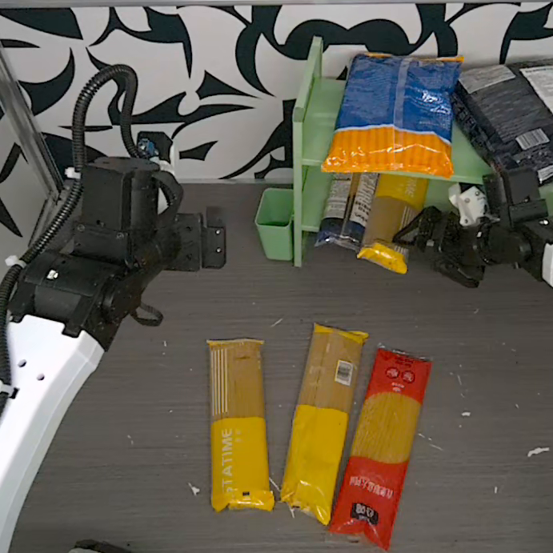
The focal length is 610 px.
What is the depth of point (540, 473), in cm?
86.4
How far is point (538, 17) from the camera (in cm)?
101.4
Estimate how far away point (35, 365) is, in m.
0.445
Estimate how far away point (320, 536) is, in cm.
80.3
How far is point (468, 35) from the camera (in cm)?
103.8
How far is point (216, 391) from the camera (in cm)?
91.9
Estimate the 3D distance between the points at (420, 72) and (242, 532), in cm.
70.1
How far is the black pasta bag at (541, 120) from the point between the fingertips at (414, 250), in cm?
25.9
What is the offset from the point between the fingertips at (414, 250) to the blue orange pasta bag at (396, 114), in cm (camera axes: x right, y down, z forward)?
-3.6, -19.4, -6.8
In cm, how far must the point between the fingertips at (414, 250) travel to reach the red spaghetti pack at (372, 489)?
34.6
